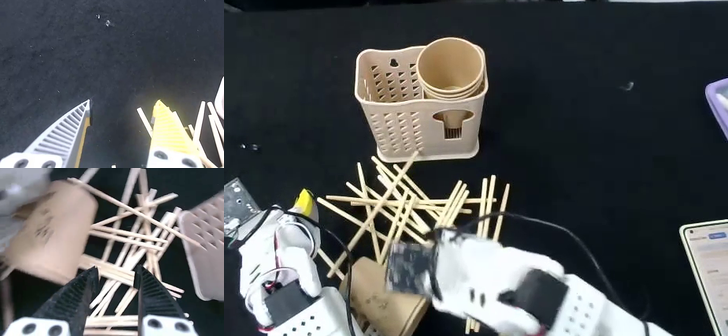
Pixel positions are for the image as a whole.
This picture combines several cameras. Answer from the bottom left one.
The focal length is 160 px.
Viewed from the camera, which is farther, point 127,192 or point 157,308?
point 127,192

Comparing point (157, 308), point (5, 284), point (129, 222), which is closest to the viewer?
point (157, 308)

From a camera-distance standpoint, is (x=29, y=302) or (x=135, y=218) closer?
(x=29, y=302)

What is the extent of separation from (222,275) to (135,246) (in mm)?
114

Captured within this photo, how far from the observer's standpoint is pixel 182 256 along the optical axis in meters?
0.245

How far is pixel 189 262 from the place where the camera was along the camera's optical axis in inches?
9.66

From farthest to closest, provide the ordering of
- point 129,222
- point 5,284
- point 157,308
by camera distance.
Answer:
point 129,222 → point 5,284 → point 157,308

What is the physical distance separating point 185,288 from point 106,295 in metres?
0.122

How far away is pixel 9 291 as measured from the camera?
0.180 m

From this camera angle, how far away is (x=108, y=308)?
205 millimetres

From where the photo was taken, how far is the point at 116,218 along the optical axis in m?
0.222

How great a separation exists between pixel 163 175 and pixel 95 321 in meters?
0.236

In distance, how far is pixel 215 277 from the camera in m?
0.210

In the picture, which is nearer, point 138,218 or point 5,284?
point 5,284

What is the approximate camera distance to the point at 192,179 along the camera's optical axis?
0.876 ft

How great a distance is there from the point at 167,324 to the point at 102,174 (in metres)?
0.212

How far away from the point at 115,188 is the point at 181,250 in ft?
0.449

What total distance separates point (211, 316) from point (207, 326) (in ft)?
0.052

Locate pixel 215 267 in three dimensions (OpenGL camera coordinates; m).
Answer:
(0.137, -0.023, -0.207)

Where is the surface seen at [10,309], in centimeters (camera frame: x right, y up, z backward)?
(-11.1, -6.7, -17.7)

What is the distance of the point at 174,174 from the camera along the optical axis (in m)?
0.259

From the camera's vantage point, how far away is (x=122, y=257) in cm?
21.7

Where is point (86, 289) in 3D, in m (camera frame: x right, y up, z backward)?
(-0.016, -0.027, -0.107)
